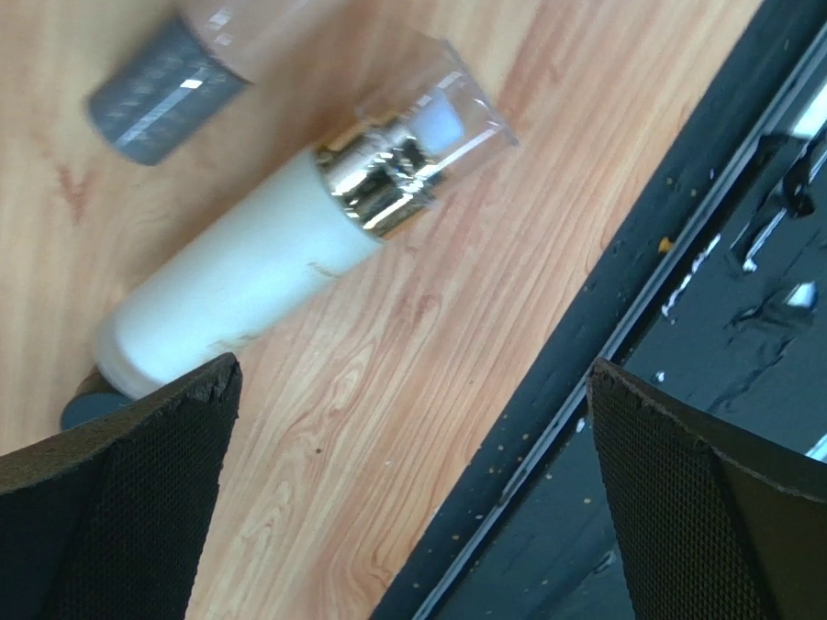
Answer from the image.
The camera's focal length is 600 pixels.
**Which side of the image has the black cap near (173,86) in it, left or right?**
left

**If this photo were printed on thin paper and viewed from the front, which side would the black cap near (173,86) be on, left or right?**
left

